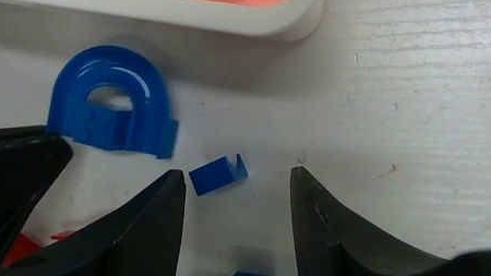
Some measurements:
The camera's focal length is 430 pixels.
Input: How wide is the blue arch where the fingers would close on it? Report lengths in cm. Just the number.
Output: 4.8
